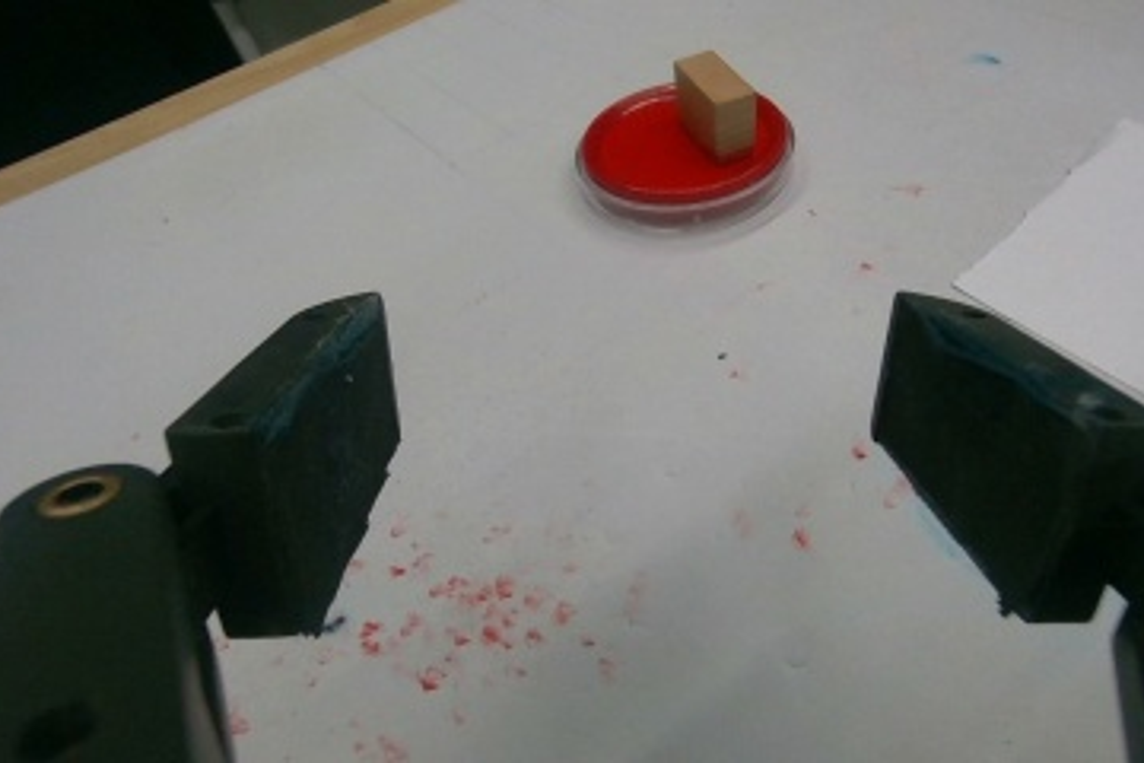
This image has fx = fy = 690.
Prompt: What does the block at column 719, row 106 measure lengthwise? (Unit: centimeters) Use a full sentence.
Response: A ruler laid along the block at column 719, row 106 would read about 4.1 cm.

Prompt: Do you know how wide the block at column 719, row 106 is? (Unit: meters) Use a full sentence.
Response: The breadth of the block at column 719, row 106 is about 0.023 m.

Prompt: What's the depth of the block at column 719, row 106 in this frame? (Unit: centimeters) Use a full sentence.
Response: The camera sees the block at column 719, row 106 at a depth of 22.5 cm.

